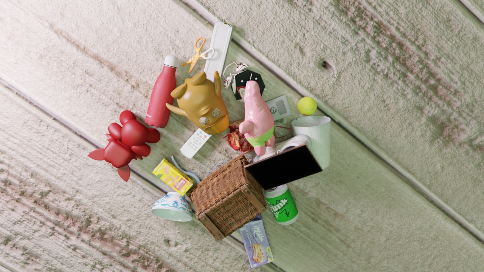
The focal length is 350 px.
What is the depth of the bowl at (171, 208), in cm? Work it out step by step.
Opposite edges: (151, 209), (192, 209)
Physical span across the line of sight ≈ 14.3 cm
Span in pixels = 192 − 151 = 41 px
Distance from the camera = focal length × physical span / span in pixels = 350 × 14.3 / 41 = 122.1 cm
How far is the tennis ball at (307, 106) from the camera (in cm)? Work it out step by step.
Opposite edges: (297, 106), (317, 106)
Physical span across the line of sight ≈ 6.8 cm
Span in pixels = 317 − 297 = 20 px
Distance from the camera = focal length × physical span / span in pixels = 350 × 6.8 / 20 = 119.0 cm
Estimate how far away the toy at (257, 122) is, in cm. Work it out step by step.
Opposite edges: (253, 80), (258, 155)
Physical span across the line of sight ≈ 24.2 cm
Span in pixels = √((258 − 253)² + (155 − 80)²) = 75 px
Distance from the camera = focal length × physical span / span in pixels = 350 × 24.2 / 75 = 112.9 cm
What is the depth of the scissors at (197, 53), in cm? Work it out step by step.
Opposite edges: (187, 71), (214, 49)
Physical span across the line of sight ≈ 11.4 cm
Span in pixels = √((214 − 187)² + (71 − 49)²) = 35 px
Distance from the camera = focal length × physical span / span in pixels = 350 × 11.4 / 35 = 114.0 cm
